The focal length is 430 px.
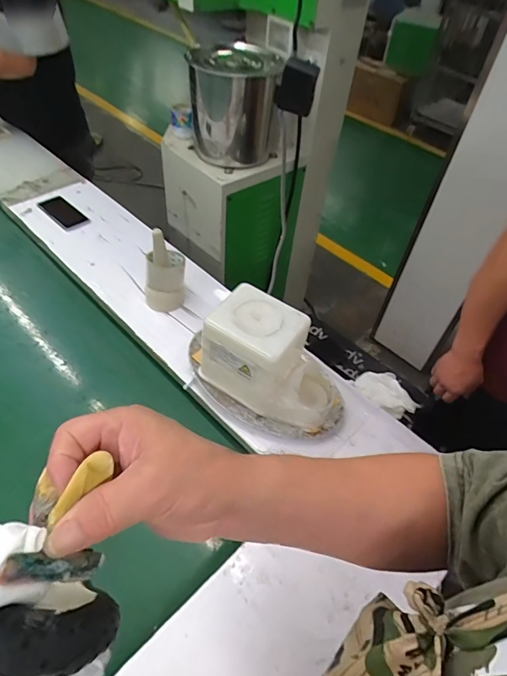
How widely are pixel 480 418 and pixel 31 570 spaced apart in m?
0.946

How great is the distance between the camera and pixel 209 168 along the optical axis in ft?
3.872

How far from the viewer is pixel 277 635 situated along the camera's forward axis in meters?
0.582

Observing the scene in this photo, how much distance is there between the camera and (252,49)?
3.589ft

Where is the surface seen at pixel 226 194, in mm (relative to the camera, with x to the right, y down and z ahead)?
(-74, -396, 1170)

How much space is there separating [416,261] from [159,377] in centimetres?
99.4

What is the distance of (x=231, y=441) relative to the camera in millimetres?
811

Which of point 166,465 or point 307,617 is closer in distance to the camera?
point 166,465

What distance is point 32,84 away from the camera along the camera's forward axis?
1425 mm

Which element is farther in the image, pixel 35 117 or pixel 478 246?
pixel 35 117

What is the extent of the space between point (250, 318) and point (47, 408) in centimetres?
45.1

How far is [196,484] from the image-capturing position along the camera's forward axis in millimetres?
242

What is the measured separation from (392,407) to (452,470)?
581 mm

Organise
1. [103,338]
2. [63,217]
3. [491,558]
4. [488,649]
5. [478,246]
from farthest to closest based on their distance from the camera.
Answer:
[478,246], [63,217], [103,338], [491,558], [488,649]

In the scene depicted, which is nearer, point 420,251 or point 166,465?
point 166,465

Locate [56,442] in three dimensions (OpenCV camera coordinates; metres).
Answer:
(-0.119, 0.063, 0.256)

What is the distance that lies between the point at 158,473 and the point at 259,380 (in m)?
0.473

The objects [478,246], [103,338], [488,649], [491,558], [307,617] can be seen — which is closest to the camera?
[488,649]

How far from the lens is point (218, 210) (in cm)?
121.4

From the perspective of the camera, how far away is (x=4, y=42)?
127.4 cm

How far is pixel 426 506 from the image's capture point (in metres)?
0.338

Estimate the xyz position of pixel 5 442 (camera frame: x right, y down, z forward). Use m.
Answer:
(-0.464, 0.196, 0.796)

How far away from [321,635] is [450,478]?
380 millimetres
